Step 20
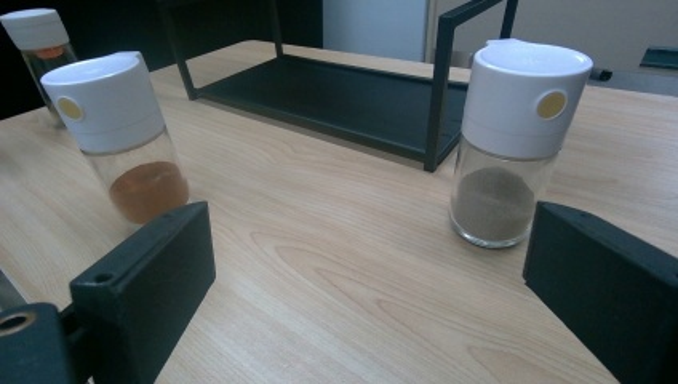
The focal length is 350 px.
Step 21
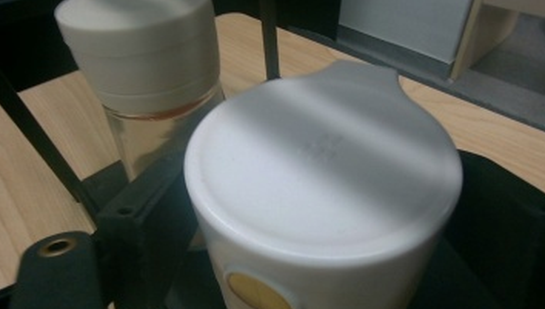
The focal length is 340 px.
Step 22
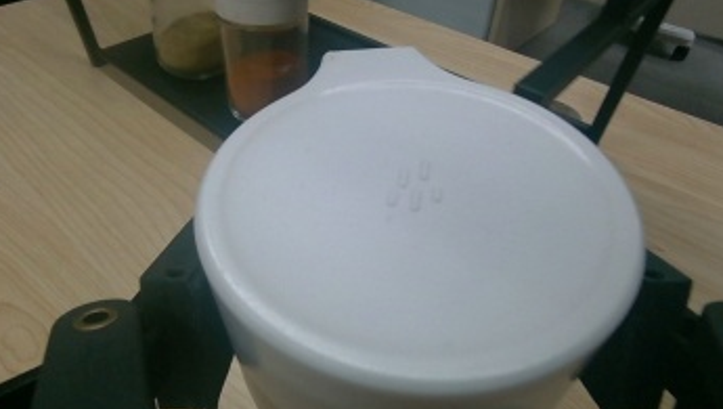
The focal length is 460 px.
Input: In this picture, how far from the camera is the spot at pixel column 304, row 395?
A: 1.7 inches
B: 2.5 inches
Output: B
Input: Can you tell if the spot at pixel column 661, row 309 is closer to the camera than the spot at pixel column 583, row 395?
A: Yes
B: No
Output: A
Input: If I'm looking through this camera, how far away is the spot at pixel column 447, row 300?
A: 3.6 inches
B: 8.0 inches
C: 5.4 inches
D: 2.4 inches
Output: D
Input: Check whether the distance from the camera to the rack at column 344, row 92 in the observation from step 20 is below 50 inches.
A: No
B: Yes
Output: B
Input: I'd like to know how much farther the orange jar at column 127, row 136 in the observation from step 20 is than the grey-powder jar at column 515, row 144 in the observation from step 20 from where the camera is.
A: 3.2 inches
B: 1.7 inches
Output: B
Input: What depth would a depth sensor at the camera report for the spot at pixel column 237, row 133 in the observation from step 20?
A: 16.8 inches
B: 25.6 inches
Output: A
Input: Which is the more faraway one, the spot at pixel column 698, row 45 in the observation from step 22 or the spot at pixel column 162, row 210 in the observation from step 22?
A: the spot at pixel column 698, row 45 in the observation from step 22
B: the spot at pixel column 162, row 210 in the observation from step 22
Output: A
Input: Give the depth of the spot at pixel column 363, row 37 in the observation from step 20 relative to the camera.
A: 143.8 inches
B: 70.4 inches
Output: B
